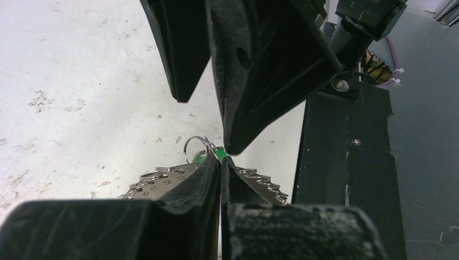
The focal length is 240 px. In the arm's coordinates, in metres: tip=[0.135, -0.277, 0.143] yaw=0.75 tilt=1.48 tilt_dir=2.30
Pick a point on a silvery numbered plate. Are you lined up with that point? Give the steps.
Silvery numbered plate: pixel (162, 181)
Spot straight below the gripper: (220, 159)
Gap right in the image ≈ -0.036 m
Gap up in the image ≈ -0.008 m
Image right, in the arm's axes = (cos(yaw), sin(yaw)) = (cos(0.75), sin(0.75)) = (0.732, 0.682)
Image up, in the arm's axes = (-sin(yaw), cos(yaw)) = (-0.682, 0.732)
Move = gap right × image right + gap up × image up = -0.036 × (0.732, 0.682) + (-0.008) × (-0.682, 0.732) = (-0.021, -0.030) m
Target = tip + move = (0.135, -0.277) + (-0.021, -0.030) = (0.114, -0.307) m
Length of the move = √((-0.021)² + (-0.030)²) = 0.037 m
Lined up (within 0.02 m)? 0.037 ≥ 0.02, so no
